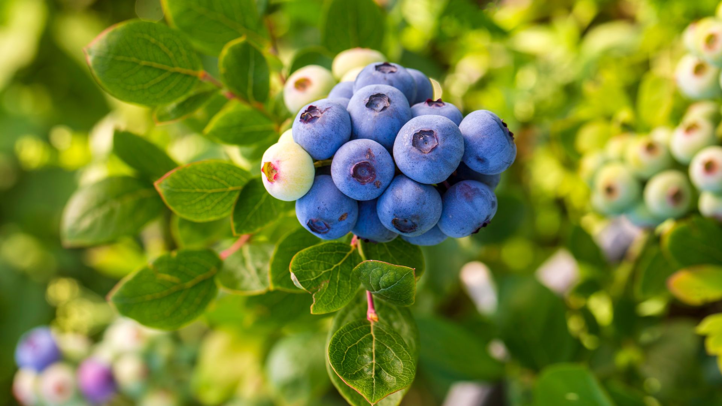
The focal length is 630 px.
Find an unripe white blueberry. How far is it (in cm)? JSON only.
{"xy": [287, 171], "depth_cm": 13.6}
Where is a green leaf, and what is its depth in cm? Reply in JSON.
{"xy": [143, 62], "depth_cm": 16.9}
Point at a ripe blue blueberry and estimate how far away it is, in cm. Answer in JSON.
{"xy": [429, 149], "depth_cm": 13.2}
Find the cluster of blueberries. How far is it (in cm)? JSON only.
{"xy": [389, 160], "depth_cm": 13.8}
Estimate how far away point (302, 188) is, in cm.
14.1
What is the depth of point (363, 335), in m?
0.151
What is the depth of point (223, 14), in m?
0.186
